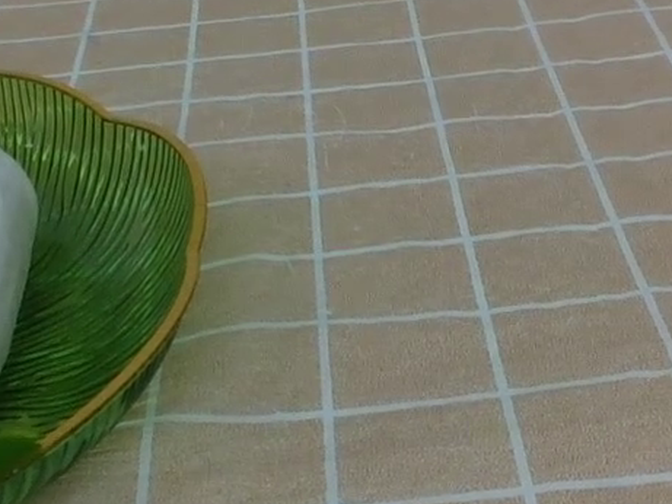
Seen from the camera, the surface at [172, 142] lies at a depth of 421 mm.
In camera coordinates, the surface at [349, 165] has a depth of 483 mm.
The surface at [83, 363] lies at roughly 391 mm from the camera.
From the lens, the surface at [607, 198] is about 449 mm away.
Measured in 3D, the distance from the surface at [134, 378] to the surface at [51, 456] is 29 mm.
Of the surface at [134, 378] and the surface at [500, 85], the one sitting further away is the surface at [500, 85].
